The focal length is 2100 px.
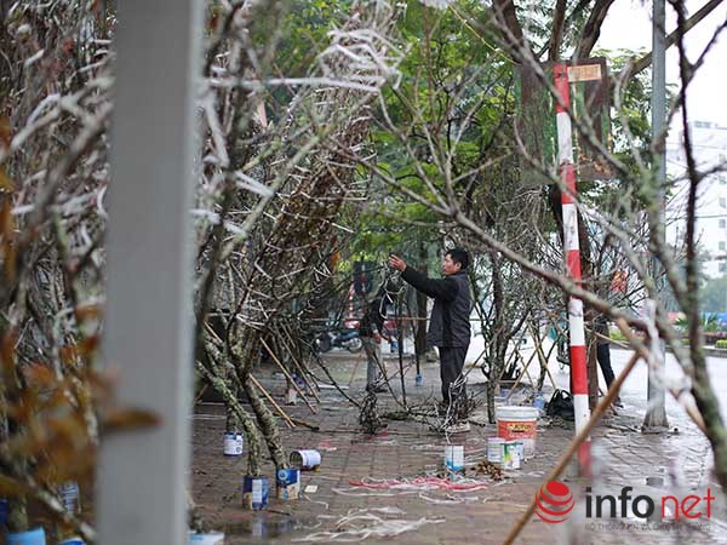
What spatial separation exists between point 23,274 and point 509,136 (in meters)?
15.8

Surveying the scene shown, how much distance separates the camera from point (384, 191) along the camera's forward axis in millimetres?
17469

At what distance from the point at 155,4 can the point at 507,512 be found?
405 inches

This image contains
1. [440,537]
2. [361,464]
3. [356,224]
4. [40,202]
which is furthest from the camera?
[356,224]

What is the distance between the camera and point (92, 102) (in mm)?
7023

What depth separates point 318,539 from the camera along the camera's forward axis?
12352 mm

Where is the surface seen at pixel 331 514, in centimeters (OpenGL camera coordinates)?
(-21, -159, -1386)

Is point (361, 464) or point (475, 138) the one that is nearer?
point (361, 464)

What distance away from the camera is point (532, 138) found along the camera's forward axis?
1669 centimetres

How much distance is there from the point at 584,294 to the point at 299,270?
8.77 metres

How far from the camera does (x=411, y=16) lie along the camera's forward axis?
24953 millimetres

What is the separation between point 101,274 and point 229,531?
5.72 meters

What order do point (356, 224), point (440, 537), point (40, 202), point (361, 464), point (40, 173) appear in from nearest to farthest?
point (40, 202)
point (40, 173)
point (440, 537)
point (361, 464)
point (356, 224)

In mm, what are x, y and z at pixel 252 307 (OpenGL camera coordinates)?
(-839, -261, -15914)

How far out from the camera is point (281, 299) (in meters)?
16.2

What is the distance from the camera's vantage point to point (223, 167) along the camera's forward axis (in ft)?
26.4

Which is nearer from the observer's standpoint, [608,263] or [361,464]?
[361,464]

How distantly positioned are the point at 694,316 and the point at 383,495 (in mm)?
8155

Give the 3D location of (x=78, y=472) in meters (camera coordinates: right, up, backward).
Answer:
(-0.66, -0.46, -4.84)

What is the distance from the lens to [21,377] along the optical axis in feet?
29.2

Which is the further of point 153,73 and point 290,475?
point 290,475

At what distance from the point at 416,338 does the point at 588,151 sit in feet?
68.6

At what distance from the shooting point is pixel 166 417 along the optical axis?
4168 mm
